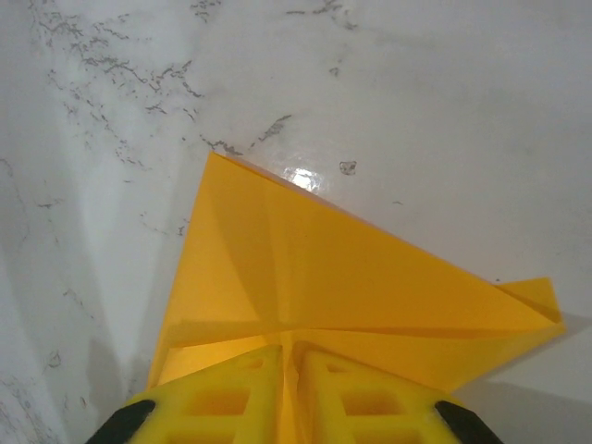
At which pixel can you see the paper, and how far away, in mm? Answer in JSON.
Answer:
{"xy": [305, 268], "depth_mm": 90}

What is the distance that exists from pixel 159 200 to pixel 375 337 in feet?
0.26

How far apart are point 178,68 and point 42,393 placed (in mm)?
170

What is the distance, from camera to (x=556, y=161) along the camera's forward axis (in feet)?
0.21

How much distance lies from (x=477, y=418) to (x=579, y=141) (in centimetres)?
4.9

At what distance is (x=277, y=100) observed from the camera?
0.300 ft

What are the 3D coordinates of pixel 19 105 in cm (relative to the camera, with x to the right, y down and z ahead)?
(-12.6, -5.4, 16.5)

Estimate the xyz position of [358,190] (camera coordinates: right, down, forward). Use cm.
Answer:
(1.4, -0.8, 8.2)

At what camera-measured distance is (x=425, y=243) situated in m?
0.07

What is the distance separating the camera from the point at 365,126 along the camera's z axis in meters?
0.08

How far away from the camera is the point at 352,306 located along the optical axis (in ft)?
0.28

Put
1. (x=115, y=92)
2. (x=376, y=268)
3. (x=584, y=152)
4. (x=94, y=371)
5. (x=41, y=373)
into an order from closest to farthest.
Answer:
1. (x=584, y=152)
2. (x=376, y=268)
3. (x=115, y=92)
4. (x=94, y=371)
5. (x=41, y=373)

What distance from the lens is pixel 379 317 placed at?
0.08 meters

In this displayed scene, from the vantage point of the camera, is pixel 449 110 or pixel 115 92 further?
pixel 115 92

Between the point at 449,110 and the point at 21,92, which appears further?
the point at 21,92

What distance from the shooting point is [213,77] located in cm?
10.2

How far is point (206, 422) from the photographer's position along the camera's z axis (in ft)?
0.19
